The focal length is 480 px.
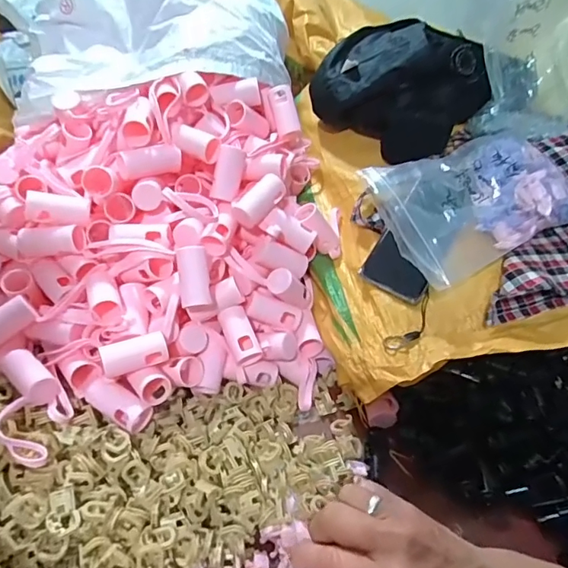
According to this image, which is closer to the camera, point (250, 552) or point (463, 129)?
point (250, 552)

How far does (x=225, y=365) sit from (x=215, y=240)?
0.457ft

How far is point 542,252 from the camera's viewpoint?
536 millimetres

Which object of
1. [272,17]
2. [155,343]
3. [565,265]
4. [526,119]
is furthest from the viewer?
[272,17]

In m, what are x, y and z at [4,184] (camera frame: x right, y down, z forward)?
(-0.317, -0.113, 0.547)

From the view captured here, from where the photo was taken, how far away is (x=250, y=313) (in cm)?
53.8

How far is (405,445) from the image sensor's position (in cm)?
50.4

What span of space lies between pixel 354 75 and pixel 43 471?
1.856 feet

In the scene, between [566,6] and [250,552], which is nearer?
[250,552]

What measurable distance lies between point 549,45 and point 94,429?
26.66 inches

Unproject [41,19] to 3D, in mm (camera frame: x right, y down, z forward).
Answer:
(-327, -356, 652)

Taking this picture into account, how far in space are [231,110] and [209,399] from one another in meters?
0.346

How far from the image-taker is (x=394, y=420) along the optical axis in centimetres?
51.2

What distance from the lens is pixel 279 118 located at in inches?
23.67

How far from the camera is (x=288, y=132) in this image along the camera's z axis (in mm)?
602

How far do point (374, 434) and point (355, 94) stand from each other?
0.415m

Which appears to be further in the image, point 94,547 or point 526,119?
point 526,119

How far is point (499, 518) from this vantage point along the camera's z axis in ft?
1.481

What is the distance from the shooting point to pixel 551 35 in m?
0.577

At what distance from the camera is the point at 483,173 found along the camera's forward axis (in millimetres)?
542

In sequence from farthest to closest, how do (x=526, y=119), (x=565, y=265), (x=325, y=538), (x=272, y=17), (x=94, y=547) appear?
(x=272, y=17) → (x=526, y=119) → (x=565, y=265) → (x=94, y=547) → (x=325, y=538)

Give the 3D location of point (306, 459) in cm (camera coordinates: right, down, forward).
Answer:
(2.3, 18.1, 49.0)

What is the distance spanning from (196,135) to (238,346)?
0.789ft
